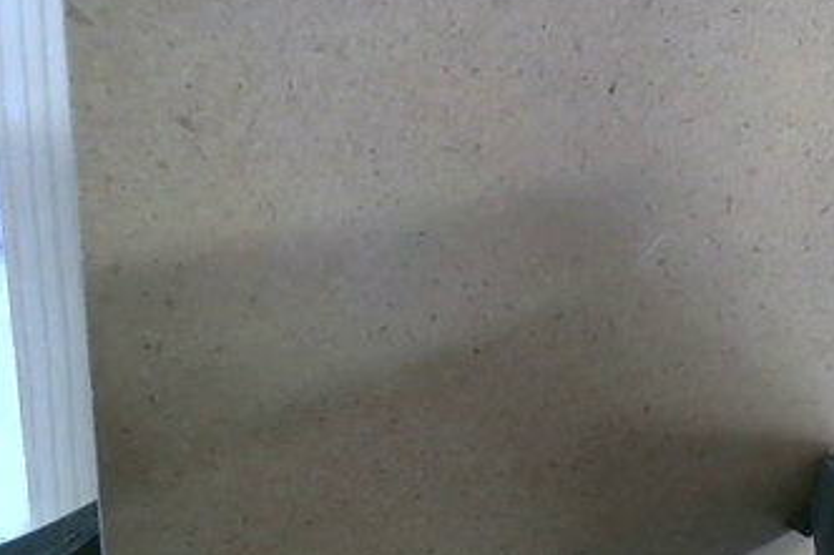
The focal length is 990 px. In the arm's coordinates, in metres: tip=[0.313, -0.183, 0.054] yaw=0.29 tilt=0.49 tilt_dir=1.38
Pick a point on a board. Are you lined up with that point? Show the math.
Board: at (639, 121)
Going straight down, the gripper lands at: (524, 482)
Offset right in the picture ≈ 0.010 m
Offset up in the picture ≈ 0.058 m
Picture right, in the arm's axes = (cos(yaw), sin(yaw)) = (cos(0.29), sin(0.29)) = (0.958, 0.286)
Picture up, in the arm's axes = (-sin(yaw), cos(yaw)) = (-0.286, 0.958)
Move = offset right * picture right + offset up * picture up = 0.010 * (0.958, 0.286) + 0.058 * (-0.286, 0.958) = (-0.007, 0.058) m
Target = tip + move = (0.313, -0.183) + (-0.007, 0.058) = (0.306, -0.125) m
Distance to move = sqrt((-0.007)^2 + 0.058^2) = 0.058 m
Lined up (within 0.02 m)? 0.058 >= 0.02, so no
